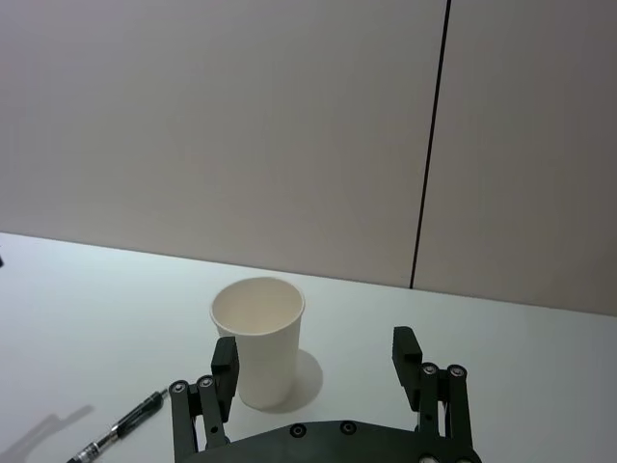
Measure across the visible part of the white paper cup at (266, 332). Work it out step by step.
Real size ≈ 13.0 cm
Edge pixels: (247, 280), (289, 394)
Size in the image = sqrt((289 - 247)^2 + (394 - 280)^2) = 121 px
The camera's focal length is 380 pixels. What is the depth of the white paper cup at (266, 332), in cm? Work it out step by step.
Depth = focal length * real size / size in the image = 380 * 13.0 / 121 = 40.8 cm
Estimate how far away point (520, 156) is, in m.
0.441
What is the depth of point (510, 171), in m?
0.452
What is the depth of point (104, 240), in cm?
68.5
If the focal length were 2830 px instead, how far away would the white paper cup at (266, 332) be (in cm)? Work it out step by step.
Depth = focal length * real size / size in the image = 2830 * 13.0 / 121 = 304.0 cm
